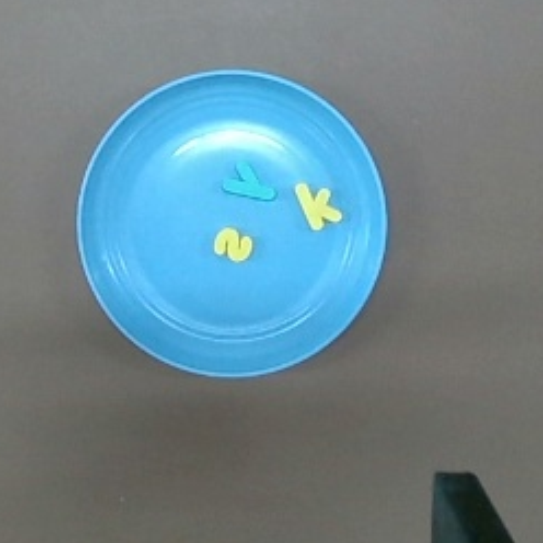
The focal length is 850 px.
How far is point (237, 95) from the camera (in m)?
0.548
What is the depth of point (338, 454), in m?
0.574
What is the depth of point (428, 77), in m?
0.560
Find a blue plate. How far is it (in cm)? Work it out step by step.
Location: (228, 206)
Opposite edges: (77, 223), (386, 223)
Size in the image = 386 - 77 = 309 px
Physical size ≈ 19.7 cm
Distance from the camera = focal length · physical size / size in the image = 850 · 19.7 / 309 = 54.2 cm
